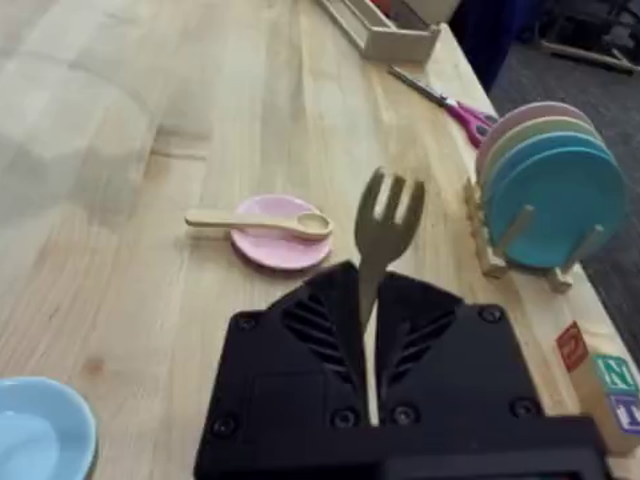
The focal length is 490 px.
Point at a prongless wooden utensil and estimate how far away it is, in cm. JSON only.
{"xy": [310, 226], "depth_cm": 38.2}
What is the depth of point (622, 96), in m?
3.52
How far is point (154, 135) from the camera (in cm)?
42.7
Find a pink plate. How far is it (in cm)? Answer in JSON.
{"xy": [274, 248], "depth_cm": 36.6}
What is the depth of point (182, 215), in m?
0.37
